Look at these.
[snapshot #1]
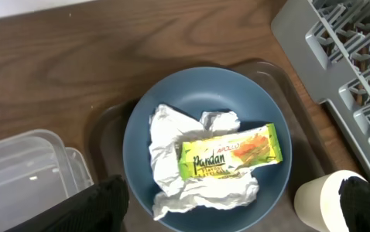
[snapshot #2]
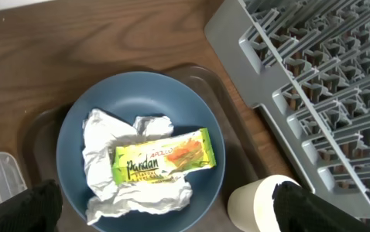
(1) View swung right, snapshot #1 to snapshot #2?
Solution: yes
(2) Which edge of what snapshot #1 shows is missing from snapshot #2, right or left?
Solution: left
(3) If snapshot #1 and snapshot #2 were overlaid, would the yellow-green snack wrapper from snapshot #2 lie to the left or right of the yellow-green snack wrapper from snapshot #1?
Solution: left
